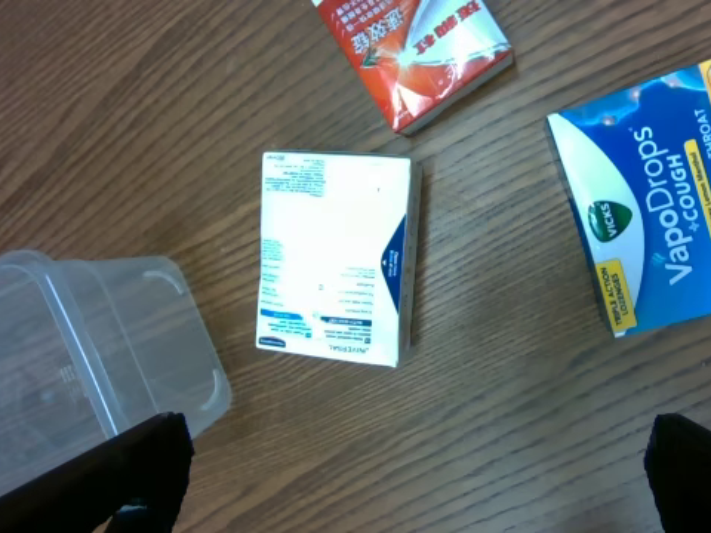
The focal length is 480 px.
The distance from the fingertips to the red packet is 198 mm.
The distance from the fingertips to the box at (x=674, y=216) is 183 mm.
